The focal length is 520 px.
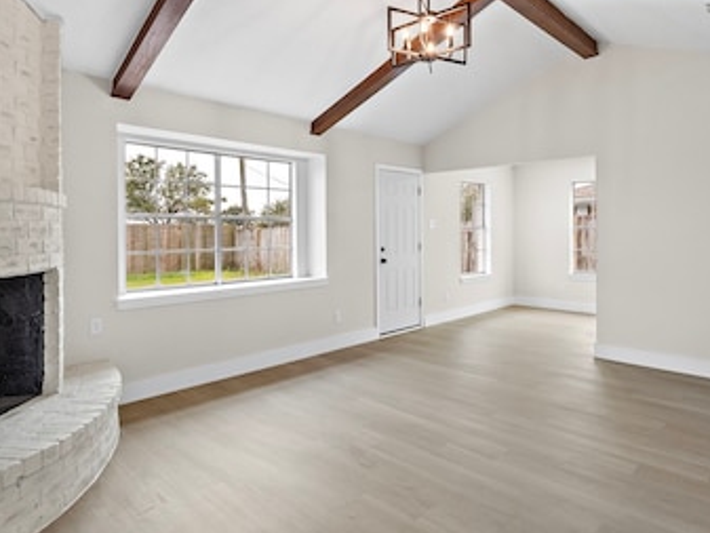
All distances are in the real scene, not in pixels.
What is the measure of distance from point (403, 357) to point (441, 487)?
8.52 ft

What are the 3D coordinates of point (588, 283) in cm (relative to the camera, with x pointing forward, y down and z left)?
(776, 23, -348)

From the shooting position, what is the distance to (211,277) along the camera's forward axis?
473 cm

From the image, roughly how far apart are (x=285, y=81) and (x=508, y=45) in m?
2.09

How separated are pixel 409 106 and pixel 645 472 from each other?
3935 mm

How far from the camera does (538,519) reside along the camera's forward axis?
2.38 metres

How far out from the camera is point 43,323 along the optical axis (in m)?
3.10

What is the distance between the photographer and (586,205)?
790 centimetres

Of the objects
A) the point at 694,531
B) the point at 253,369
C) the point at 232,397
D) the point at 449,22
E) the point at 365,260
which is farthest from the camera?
the point at 365,260

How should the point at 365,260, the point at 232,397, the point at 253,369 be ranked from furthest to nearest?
1. the point at 365,260
2. the point at 253,369
3. the point at 232,397

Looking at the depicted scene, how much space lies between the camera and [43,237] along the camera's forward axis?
9.50 feet

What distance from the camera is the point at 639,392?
13.5ft

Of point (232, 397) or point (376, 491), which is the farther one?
point (232, 397)

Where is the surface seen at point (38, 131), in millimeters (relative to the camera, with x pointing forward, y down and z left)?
(3175, -831, 1922)

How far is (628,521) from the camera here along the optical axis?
92.8 inches

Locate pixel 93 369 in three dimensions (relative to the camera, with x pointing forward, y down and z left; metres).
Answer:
(3.57, 0.68, 1.75)

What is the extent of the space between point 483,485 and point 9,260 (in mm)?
2609

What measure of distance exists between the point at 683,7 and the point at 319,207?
3460 millimetres

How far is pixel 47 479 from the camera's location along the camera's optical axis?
2.39 meters

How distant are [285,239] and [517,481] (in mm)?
3350

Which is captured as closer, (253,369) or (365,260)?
(253,369)

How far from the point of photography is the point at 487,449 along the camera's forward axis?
3.11 meters

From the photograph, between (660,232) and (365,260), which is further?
(365,260)
